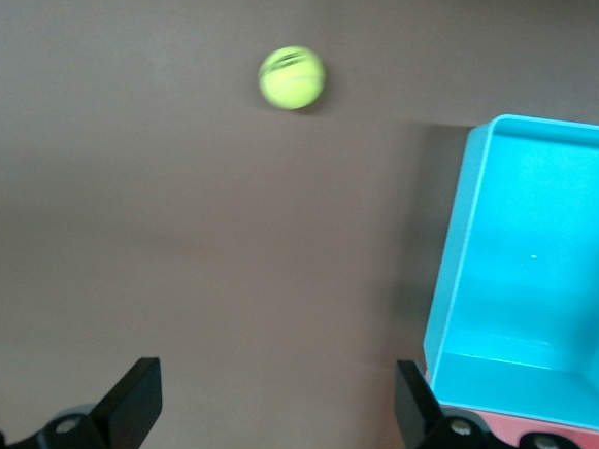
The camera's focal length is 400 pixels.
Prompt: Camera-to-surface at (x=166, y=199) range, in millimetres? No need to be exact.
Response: 536 mm

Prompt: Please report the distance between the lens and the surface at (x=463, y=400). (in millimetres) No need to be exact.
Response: 449 mm

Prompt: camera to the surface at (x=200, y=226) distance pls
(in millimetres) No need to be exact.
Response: 538 mm

